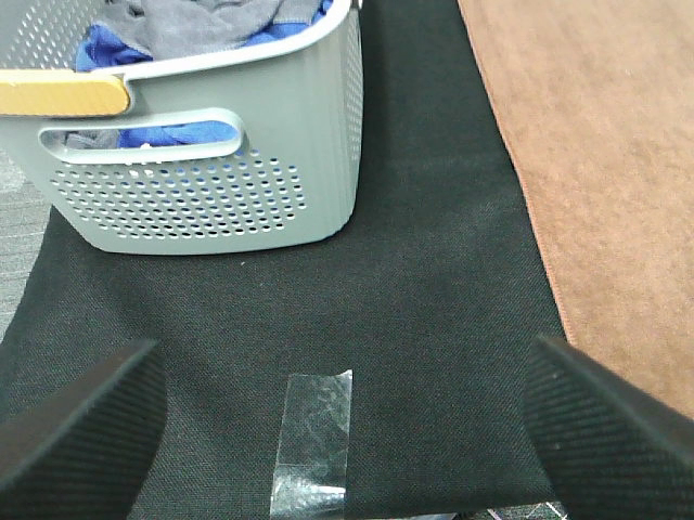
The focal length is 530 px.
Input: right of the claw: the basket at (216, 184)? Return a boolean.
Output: false
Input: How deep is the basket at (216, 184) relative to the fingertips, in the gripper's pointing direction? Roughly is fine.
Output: 25 centimeters
